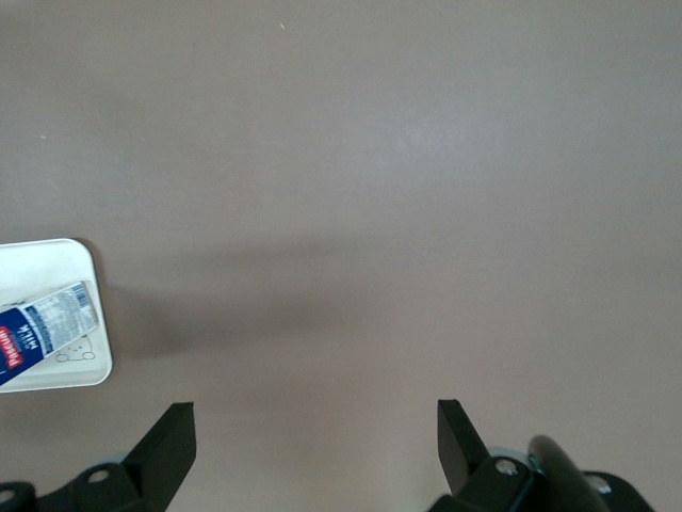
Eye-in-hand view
Quick sanity check: the milk near column 43, row 325 more than 1 m out from the camera? Answer: No.
If you measured straight from the milk near column 43, row 325 to the spot at column 216, row 84 with a ruler, what would you get? Use m. Answer: Approx. 0.371 m.
Tell me: the spot at column 216, row 84 or the spot at column 9, row 335, which is nearer the camera? Answer: The spot at column 9, row 335.
Guess how far the spot at column 106, row 121 is from the lens. Use m. Answer: Approx. 0.555 m.
